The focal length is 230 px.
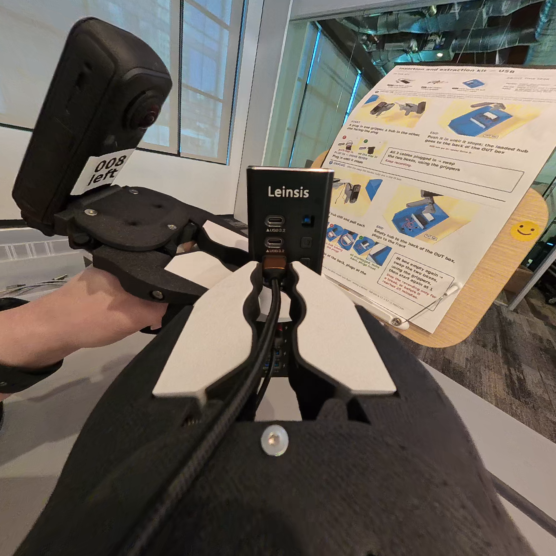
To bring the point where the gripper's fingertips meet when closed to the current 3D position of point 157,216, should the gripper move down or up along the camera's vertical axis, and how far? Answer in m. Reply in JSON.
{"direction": "up", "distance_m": 0.035}

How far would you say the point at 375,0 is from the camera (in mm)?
2099

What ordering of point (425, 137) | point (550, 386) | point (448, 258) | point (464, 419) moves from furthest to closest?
point (550, 386)
point (464, 419)
point (425, 137)
point (448, 258)

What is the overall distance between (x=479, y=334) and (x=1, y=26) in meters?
4.410

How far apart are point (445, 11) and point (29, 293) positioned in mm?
4049

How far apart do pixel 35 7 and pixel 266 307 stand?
297.3 centimetres

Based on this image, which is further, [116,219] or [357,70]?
[357,70]

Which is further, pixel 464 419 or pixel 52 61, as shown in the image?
pixel 52 61

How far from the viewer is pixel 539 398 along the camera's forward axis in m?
1.568

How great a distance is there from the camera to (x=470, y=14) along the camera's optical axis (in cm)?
239.0

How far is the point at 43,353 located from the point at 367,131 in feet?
1.623

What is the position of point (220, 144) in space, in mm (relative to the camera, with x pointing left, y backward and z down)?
(769, -3105, -1775)

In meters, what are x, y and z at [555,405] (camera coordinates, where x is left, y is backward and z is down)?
(-1.837, -1.542, 0.843)

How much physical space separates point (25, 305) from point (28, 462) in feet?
0.586

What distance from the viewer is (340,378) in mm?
67

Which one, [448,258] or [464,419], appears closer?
[448,258]

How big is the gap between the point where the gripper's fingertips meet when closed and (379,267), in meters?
0.268

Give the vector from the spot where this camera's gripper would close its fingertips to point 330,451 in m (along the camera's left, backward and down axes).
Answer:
(-0.012, 0.097, 0.043)

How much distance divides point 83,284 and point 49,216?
0.147 feet

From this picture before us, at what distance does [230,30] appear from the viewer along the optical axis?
102.68 inches

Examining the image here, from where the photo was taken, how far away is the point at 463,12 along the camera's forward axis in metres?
2.386

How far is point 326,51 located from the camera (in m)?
3.720

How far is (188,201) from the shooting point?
3.056 meters

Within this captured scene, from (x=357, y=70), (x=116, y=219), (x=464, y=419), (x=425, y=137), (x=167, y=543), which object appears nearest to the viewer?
(x=167, y=543)

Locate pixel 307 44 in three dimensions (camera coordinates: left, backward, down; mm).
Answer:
(-434, -3412, -3412)

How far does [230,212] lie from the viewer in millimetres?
3666

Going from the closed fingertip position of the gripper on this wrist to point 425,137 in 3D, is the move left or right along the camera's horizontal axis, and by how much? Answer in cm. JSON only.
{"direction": "right", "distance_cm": 22.3}
